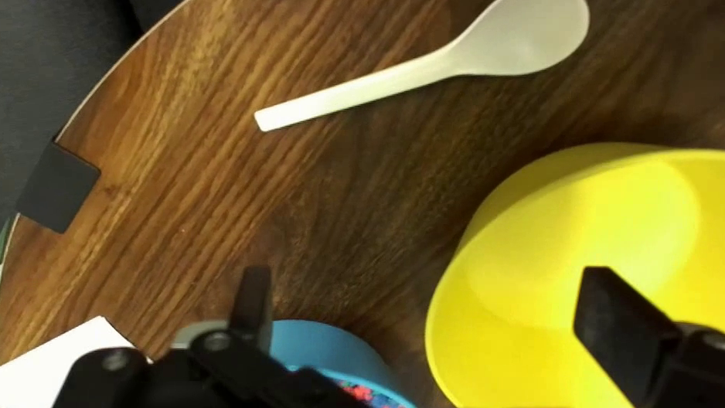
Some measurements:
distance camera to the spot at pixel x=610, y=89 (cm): 26.9
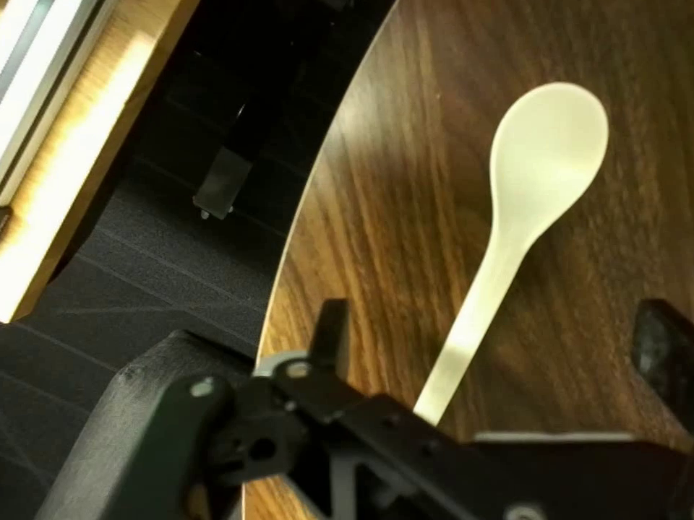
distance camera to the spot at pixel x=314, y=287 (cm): 19.3
